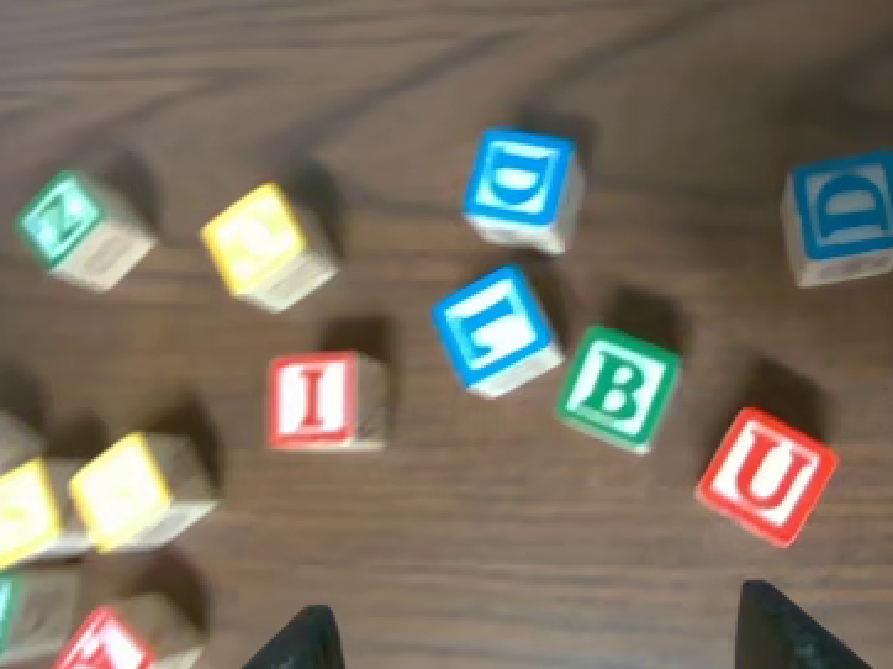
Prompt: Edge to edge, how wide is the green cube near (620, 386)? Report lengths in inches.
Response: Looks like 1.2 inches.

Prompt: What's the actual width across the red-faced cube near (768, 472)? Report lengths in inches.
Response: I'd say 1.2 inches.

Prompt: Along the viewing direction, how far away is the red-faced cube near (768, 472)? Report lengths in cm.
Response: 22.8 centimetres, roughly.

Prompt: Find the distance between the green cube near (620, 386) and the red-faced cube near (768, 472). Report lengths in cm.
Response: About 4.9 centimetres.

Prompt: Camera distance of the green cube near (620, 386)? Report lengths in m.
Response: Somewhere near 0.241 metres.

